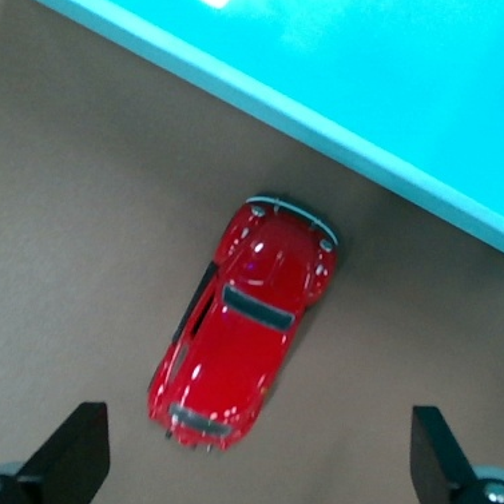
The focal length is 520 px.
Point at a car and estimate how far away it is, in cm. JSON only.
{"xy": [273, 266], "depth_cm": 20.4}
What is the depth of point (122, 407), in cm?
22.7
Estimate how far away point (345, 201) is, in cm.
23.2
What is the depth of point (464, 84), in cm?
23.1
